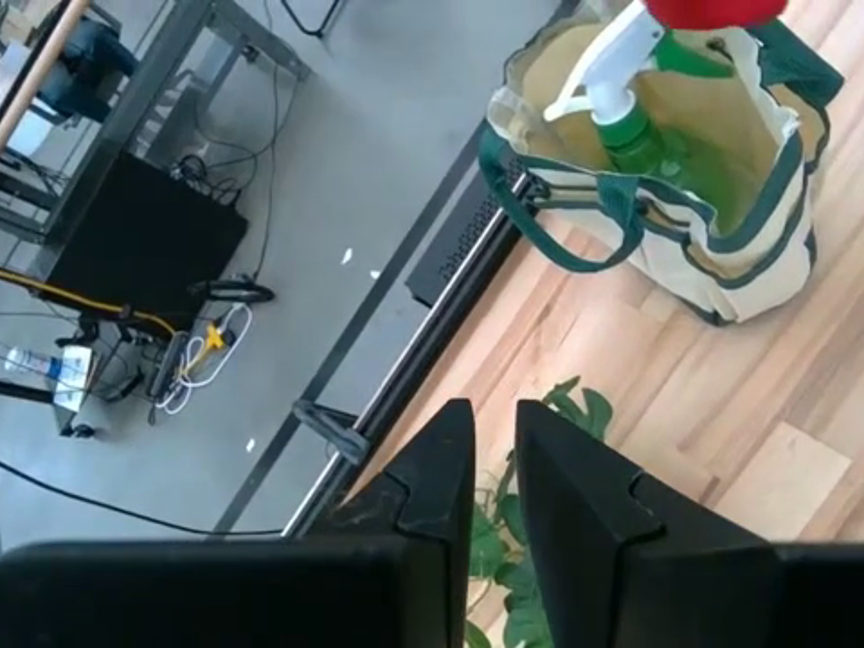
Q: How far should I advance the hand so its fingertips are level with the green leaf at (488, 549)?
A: approx. 17.0 cm
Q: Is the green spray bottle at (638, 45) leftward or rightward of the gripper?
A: right
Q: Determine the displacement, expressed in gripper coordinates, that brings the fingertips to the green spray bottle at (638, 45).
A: right: 9.5 cm, up: 9.3 cm, forward: 25.6 cm
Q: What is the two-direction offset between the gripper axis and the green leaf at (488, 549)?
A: right: 1.4 cm, down: 17.4 cm
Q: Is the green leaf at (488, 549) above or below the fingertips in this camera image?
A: below
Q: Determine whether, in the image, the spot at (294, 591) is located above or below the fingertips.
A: below
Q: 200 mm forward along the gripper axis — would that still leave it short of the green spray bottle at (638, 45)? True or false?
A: true
